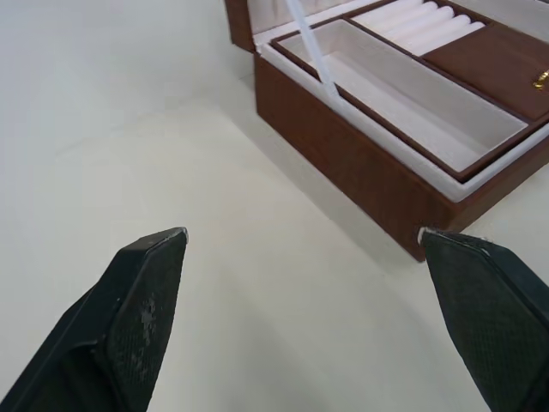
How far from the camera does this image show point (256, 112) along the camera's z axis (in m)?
0.282

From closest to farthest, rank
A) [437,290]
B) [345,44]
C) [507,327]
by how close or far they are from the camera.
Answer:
1. [507,327]
2. [437,290]
3. [345,44]

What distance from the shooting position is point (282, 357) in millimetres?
158

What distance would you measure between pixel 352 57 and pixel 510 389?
235mm

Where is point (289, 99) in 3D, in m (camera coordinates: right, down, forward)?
(0.010, -0.071, 0.225)

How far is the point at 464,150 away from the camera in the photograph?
186 mm

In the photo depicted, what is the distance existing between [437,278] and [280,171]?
16.2 cm

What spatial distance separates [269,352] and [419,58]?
0.634ft

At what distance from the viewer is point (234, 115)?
28.0 centimetres

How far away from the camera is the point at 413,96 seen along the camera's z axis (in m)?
0.218

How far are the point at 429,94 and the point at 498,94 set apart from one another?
3.7 centimetres

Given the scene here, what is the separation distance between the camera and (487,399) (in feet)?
0.234

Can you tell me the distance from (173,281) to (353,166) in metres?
0.139

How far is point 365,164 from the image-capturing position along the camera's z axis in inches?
7.48

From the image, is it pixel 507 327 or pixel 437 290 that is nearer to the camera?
pixel 507 327

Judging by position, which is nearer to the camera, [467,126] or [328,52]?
[467,126]

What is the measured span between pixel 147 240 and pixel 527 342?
0.081 meters

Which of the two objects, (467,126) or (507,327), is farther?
(467,126)

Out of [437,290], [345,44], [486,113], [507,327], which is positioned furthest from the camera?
[345,44]

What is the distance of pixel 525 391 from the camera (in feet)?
0.200

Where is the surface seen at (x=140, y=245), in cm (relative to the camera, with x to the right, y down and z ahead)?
(-3.1, 0.9, 7.8)

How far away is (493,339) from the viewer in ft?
0.223

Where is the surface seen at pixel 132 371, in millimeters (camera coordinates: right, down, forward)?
(-27, 31, 63)
